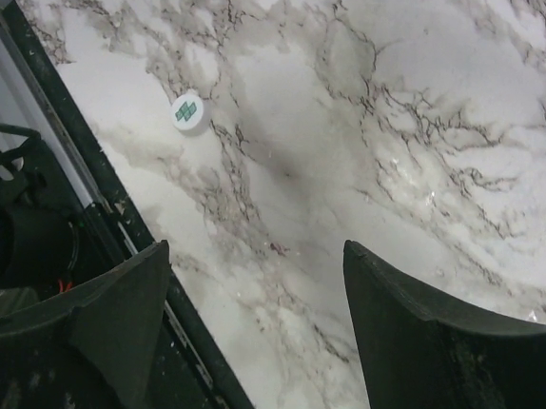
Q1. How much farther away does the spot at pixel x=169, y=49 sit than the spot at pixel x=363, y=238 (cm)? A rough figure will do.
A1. From the camera, the spot at pixel x=169, y=49 is more distant than the spot at pixel x=363, y=238 by 6 cm.

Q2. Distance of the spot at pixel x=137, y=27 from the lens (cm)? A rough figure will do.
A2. The estimated depth of the spot at pixel x=137, y=27 from the camera is 32 cm.

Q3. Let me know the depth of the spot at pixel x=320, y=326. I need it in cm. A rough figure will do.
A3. The range from the camera to the spot at pixel x=320, y=326 is 24 cm.

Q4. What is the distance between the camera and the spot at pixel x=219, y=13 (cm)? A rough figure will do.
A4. The range from the camera to the spot at pixel x=219, y=13 is 29 cm.

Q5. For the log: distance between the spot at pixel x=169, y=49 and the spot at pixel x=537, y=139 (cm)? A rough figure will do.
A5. Taking depth into account, the spot at pixel x=169, y=49 and the spot at pixel x=537, y=139 are 27 cm apart.

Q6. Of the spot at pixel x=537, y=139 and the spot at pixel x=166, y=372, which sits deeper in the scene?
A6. As for the spot at pixel x=537, y=139 and the spot at pixel x=166, y=372, the farther away is the spot at pixel x=166, y=372.

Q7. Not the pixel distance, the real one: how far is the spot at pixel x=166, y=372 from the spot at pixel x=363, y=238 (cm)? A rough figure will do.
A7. The Euclidean distance from the spot at pixel x=166, y=372 to the spot at pixel x=363, y=238 measures 17 cm.

